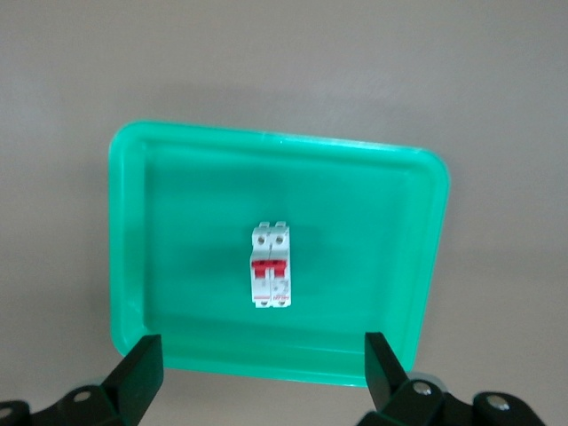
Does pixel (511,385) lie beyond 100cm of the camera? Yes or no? no
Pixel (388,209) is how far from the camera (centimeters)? 36.2cm
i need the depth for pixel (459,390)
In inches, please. 16.0in
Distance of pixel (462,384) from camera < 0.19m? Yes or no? no
